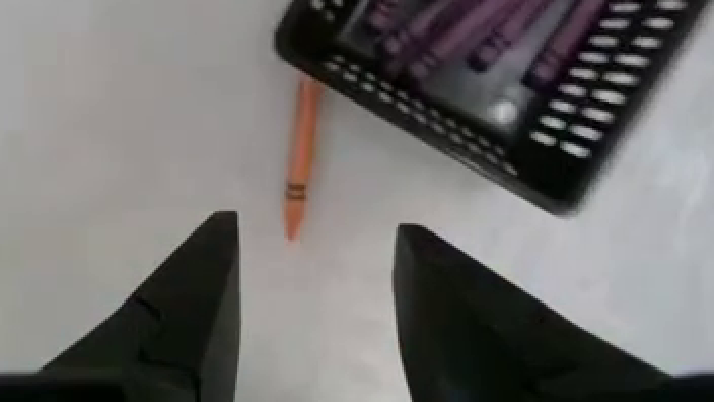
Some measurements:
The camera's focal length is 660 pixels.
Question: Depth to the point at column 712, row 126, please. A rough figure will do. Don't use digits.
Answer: Twenty-seven centimetres.

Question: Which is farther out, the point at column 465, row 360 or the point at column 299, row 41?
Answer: The point at column 299, row 41.

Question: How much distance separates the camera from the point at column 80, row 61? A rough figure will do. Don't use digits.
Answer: Twenty-six centimetres.

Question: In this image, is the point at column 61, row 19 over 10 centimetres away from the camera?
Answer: Yes.

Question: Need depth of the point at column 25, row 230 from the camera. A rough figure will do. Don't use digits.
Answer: Twenty-seven centimetres.

